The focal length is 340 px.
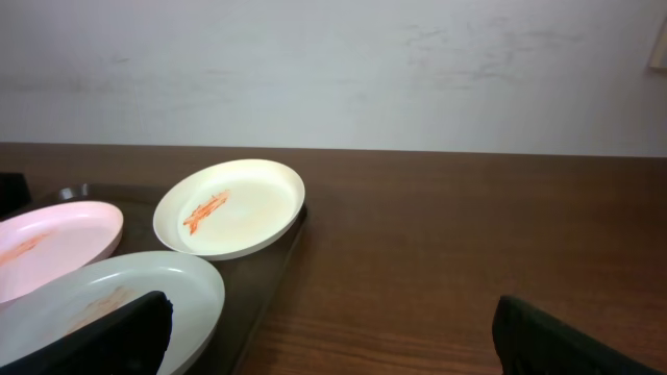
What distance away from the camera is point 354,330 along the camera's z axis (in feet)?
0.95

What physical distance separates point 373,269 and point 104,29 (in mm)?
647

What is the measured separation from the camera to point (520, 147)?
0.57m

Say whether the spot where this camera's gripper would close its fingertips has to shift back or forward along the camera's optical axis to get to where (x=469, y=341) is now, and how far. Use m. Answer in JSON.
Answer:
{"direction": "forward", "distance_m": 0.179}

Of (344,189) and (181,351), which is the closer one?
(181,351)

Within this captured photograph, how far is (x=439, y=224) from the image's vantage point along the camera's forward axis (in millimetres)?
415

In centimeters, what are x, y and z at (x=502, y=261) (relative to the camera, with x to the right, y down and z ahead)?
(18.0, 7.9, 35.1)

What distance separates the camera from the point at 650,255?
13.69 inches

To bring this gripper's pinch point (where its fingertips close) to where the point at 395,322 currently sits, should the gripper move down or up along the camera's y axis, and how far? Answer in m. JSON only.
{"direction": "down", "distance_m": 0.084}

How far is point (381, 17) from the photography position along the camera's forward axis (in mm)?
517

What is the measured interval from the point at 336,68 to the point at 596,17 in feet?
1.23

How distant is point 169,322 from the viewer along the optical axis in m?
0.10

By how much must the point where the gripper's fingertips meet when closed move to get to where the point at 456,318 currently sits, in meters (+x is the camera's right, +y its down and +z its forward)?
(0.111, 0.081, 0.200)

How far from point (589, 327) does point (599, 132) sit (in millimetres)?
390

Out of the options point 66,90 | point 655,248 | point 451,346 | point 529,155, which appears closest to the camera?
point 451,346

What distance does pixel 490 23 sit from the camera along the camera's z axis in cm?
49.2

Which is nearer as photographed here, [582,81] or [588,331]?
[588,331]

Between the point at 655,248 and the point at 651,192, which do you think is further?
the point at 651,192

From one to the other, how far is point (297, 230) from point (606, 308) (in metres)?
0.31

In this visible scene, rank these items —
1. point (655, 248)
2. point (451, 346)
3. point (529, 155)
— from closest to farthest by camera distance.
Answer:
1. point (451, 346)
2. point (655, 248)
3. point (529, 155)

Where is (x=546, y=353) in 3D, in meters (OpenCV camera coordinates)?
(0.047, 0.036, 0.072)

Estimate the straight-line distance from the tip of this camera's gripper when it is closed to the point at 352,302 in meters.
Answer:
0.23

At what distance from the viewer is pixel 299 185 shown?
446 mm

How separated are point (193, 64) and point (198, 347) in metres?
0.51

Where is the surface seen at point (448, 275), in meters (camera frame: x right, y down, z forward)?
(0.119, 0.090, 0.339)

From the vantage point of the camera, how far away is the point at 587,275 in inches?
12.96

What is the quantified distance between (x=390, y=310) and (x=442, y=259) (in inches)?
3.60
